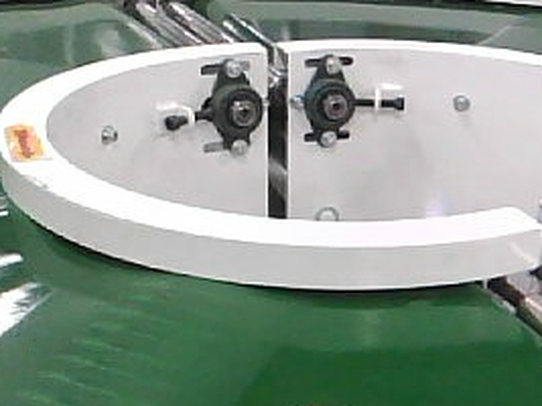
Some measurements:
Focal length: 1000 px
Input: Camera-wise, point [431, 159] or point [171, 242], which is closer?
Output: Point [171, 242]
Input: Depth of point [78, 191] from the viewer?
Output: 72.4 centimeters
Input: In three-dimensional space, how far apart are point [455, 100] and point [1, 254]?
Output: 62.0 centimeters
Input: Can you measure point [431, 159] to point [293, 234]?
Output: 56.0 centimeters
Input: Find the depth of point [455, 100].
Output: 116.5 centimeters
Input: How far apart are point [171, 242] and point [21, 153] in real space, point to point?
Output: 18.9 centimeters
Input: Between point [293, 234] and point [21, 153], which is further from where the shot was taken?
Output: Point [21, 153]
